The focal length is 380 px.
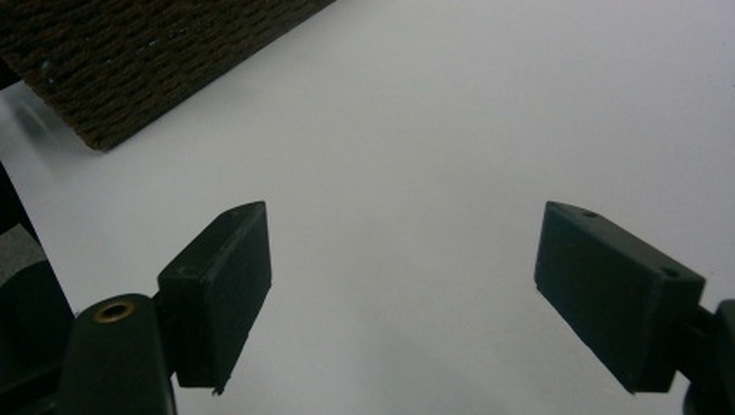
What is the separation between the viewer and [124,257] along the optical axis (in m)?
0.249

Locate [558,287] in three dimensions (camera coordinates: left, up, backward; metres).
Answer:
(-0.046, -0.019, -0.090)

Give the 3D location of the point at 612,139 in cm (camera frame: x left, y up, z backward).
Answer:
(-14.7, 4.1, -22.5)

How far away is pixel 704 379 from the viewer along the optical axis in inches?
2.40

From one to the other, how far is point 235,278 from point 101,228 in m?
0.255

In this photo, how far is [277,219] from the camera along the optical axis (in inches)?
9.56

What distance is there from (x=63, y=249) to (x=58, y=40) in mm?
152

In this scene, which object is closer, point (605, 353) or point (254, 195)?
point (605, 353)

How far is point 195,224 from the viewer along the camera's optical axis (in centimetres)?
25.5

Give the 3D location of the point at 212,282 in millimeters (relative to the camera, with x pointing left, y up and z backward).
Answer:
(28, -13, -67)

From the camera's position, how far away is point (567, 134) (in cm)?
23.5

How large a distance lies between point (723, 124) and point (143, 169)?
0.396 meters

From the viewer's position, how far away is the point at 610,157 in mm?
218

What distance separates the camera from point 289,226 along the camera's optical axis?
0.237 metres

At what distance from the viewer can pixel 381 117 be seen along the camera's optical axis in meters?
0.282

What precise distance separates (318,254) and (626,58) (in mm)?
255

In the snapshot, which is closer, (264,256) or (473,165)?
(264,256)

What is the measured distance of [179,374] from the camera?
7.0 cm

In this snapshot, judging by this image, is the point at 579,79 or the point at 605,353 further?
the point at 579,79

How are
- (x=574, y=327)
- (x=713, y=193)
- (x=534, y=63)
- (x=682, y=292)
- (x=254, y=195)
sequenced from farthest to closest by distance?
1. (x=534, y=63)
2. (x=254, y=195)
3. (x=713, y=193)
4. (x=574, y=327)
5. (x=682, y=292)

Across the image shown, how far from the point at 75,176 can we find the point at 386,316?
29.7cm

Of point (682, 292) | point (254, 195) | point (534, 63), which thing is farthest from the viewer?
point (534, 63)

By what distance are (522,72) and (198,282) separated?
283mm
